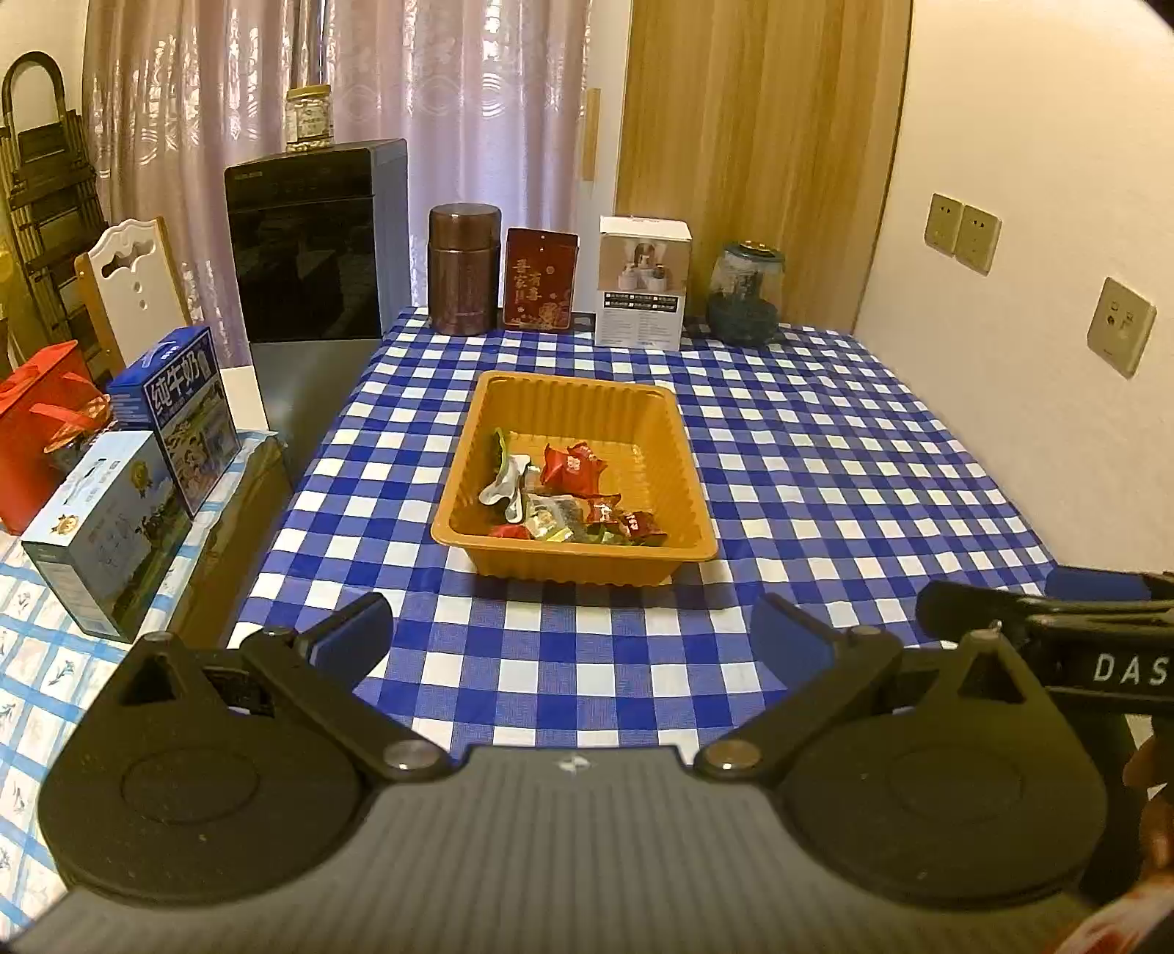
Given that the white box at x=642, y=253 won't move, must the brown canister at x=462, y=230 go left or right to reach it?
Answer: right
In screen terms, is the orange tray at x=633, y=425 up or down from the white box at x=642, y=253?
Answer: down
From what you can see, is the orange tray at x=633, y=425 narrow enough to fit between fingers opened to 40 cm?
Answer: Yes.
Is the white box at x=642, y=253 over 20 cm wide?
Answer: No.
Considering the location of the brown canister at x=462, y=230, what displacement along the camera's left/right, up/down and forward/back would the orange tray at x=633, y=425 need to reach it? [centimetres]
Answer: left: 23.2, up: 30.3, forward: 12.3
